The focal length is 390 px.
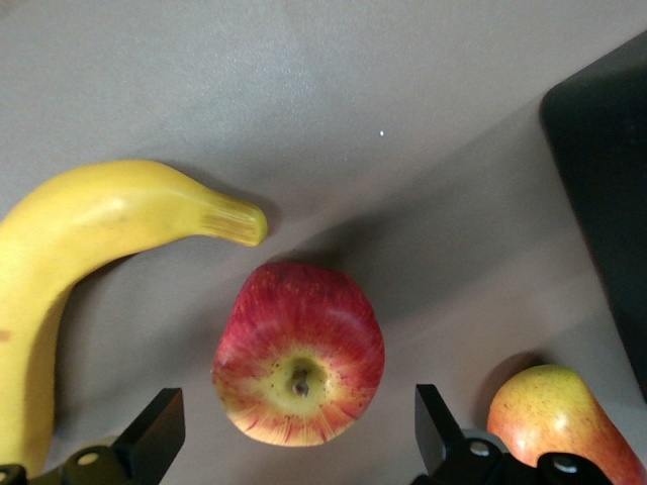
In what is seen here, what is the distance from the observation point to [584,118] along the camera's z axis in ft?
0.513

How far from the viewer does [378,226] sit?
7.50 inches

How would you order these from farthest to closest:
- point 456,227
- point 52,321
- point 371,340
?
point 456,227 > point 52,321 > point 371,340

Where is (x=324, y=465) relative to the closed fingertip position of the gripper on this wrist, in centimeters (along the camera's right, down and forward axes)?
(0.9, 6.7, 6.5)

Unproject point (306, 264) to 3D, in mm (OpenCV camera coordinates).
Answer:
(-10, 8, 192)

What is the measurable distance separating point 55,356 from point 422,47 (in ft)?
0.724

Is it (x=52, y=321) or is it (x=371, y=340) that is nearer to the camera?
(x=371, y=340)

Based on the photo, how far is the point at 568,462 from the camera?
95mm

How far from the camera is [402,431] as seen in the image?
0.228 metres

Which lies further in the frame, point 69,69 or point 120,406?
point 120,406

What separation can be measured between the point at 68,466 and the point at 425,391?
11.0 cm

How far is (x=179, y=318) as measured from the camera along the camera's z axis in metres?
0.193

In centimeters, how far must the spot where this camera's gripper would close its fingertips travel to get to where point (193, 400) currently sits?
7.7

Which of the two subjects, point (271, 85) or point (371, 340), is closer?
point (371, 340)

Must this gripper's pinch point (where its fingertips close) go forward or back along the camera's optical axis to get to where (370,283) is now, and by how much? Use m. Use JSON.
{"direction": "forward", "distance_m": 0.035}

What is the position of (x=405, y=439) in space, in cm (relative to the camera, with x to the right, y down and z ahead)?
(4.7, 11.3, 23.0)

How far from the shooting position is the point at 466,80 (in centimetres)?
17.6

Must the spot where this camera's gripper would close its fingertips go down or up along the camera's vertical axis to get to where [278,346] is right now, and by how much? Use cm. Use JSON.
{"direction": "up", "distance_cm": 2.8}

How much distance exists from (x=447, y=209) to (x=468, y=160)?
0.083 feet

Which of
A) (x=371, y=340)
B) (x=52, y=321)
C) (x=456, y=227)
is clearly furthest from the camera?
(x=456, y=227)

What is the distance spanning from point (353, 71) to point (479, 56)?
0.189ft

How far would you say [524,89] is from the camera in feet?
0.590

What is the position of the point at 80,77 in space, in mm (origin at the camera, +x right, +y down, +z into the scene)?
(-101, -69, 159)

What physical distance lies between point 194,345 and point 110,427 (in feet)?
0.221

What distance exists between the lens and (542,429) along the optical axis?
188mm

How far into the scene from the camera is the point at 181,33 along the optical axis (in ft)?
0.518
